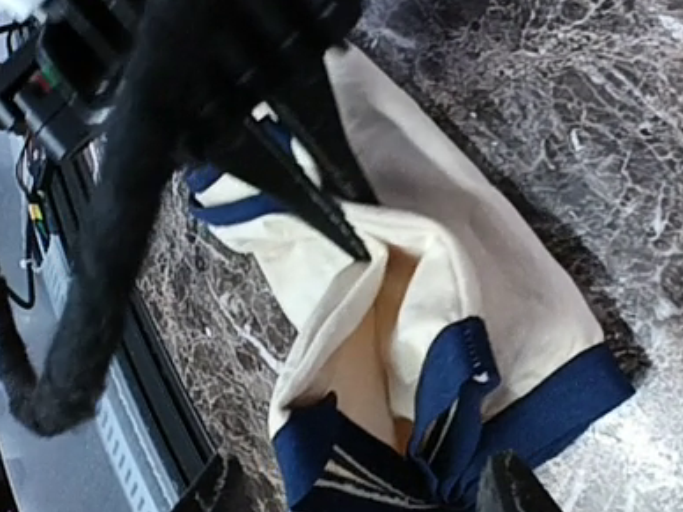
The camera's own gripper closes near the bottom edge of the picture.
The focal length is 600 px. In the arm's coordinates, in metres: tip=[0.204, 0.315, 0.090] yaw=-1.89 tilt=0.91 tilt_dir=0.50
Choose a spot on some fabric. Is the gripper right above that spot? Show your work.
Fabric: at (444, 352)
Spot straight below the gripper: (543, 429)
Gap right in the picture ≈ -0.014 m
Gap up in the picture ≈ 0.023 m
Picture right, in the arm's axes = (cos(yaw), sin(yaw)) = (cos(-1.89), sin(-1.89)) = (-0.314, -0.949)
Picture up, in the arm's axes = (-sin(yaw), cos(yaw)) = (0.949, -0.314)
Move = gap right * picture right + gap up * picture up = -0.014 * (-0.314, -0.949) + 0.023 * (0.949, -0.314) = (0.026, 0.006) m
Goal = tip + move = (0.204, 0.315) + (0.026, 0.006) = (0.230, 0.321) m
Distance to move = sqrt(0.026^2 + 0.006^2) = 0.027 m
Lined up (within 0.02 m)? 0.027 >= 0.02, so no
